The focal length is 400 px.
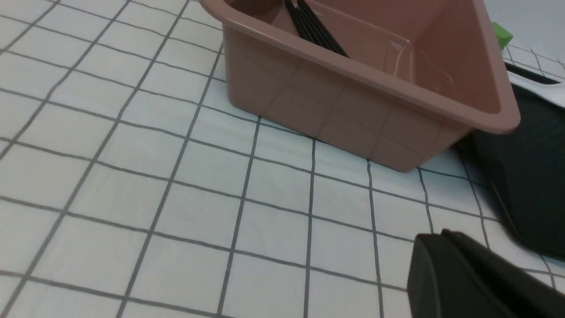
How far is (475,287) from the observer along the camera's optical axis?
90 mm

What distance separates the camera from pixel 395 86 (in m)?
0.25

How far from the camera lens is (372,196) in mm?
303

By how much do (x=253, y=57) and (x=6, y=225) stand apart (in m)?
0.17

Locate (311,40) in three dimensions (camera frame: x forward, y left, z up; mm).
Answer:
(421, -28, 130)

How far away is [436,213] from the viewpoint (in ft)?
1.02

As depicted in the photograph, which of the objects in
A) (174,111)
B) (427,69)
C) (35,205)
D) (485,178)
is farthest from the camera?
(427,69)

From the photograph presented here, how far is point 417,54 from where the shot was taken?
47.0 cm

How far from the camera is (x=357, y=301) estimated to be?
9.47 inches

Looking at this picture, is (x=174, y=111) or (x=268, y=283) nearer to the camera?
(x=268, y=283)

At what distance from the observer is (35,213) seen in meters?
0.22

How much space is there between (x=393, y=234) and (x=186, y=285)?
5.85 inches

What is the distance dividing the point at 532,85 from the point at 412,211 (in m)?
0.31

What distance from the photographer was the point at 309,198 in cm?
28.3

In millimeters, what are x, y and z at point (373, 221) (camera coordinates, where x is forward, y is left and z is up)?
(287, -64, -41)

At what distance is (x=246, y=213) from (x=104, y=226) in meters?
0.08

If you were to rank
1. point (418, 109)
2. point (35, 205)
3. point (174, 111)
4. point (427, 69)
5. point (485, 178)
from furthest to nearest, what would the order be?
point (427, 69), point (485, 178), point (174, 111), point (418, 109), point (35, 205)

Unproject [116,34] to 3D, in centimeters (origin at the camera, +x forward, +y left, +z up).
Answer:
(34.0, 14.3, 11.0)

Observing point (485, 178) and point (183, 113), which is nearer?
point (183, 113)

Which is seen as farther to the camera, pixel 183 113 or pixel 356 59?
pixel 356 59

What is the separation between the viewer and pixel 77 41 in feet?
1.05

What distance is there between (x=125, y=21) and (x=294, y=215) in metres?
0.23

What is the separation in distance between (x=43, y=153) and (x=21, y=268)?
76 millimetres
